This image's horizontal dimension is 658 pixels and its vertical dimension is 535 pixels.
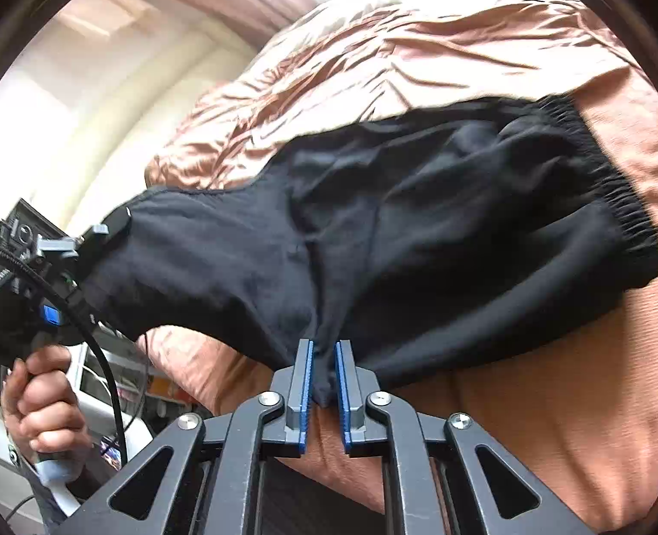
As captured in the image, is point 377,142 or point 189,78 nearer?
point 377,142

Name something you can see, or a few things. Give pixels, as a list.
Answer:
- black soft fabric pants [412, 231]

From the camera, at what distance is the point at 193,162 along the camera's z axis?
2.194ft

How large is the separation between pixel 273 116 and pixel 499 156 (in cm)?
51.3

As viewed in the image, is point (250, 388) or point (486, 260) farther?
point (250, 388)

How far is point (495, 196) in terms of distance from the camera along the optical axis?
113mm

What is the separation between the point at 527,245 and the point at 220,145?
2.447ft

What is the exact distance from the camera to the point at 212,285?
0.146 m

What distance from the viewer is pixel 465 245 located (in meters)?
0.123

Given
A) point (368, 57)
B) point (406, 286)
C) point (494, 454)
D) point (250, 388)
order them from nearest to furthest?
point (494, 454), point (406, 286), point (250, 388), point (368, 57)

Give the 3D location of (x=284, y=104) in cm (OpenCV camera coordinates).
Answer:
(-9.0, -34.6, 48.1)

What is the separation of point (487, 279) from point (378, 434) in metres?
0.097

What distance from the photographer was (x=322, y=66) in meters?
0.429

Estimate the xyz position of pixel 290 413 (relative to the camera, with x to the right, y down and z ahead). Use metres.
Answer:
(-0.012, 0.045, 0.072)

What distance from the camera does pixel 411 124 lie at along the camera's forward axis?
195mm

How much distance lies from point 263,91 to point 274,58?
0.594 feet

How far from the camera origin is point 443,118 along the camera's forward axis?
0.574 feet

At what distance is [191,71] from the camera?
1074 millimetres
